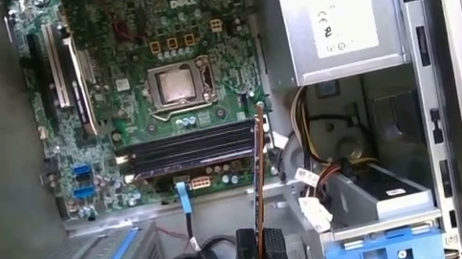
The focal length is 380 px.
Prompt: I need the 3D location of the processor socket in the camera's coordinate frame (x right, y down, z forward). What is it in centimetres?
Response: [-5.0, -4.4, 39.7]

